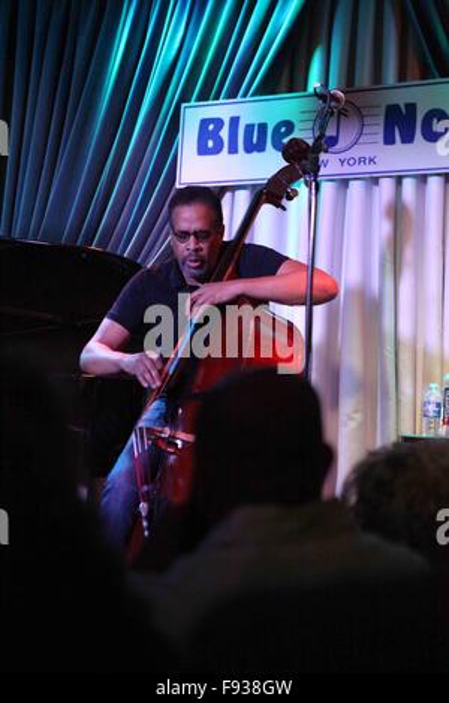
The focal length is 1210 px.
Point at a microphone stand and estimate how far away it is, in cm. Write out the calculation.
Location: (313, 214)
Edges: (307, 379), (328, 91)
Apparent size = sqrt((328 - 307)^2 + (379 - 91)^2) = 289 px
Physical size: about 90.0 cm
Distance = focal length * physical size / apparent size = 1210 * 90.0 / 289 = 376.8 cm
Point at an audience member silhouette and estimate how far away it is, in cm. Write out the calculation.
Location: (283, 552)
Edges: (208, 394), (340, 669)
Apparent size = sqrt((340 - 208)^2 + (669 - 394)^2) = 305 px
Physical size: about 51.6 cm
Distance = focal length * physical size / apparent size = 1210 * 51.6 / 305 = 204.7 cm
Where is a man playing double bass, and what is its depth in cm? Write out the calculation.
Location: (165, 290)
Edges: (105, 530), (219, 201)
Apparent size = sqrt((219 - 105)^2 + (530 - 201)^2) = 348 px
Physical size: about 101.2 cm
Distance = focal length * physical size / apparent size = 1210 * 101.2 / 348 = 351.9 cm
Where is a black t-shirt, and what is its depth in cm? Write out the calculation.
Location: (175, 283)
Edges: (107, 314), (277, 252)
Apparent size = sqrt((277 - 107)^2 + (314 - 252)^2) = 181 px
Physical size: about 54.7 cm
Distance = focal length * physical size / apparent size = 1210 * 54.7 / 181 = 365.7 cm
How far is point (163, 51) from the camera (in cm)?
517.4
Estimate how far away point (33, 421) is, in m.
1.893
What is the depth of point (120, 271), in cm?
457.4
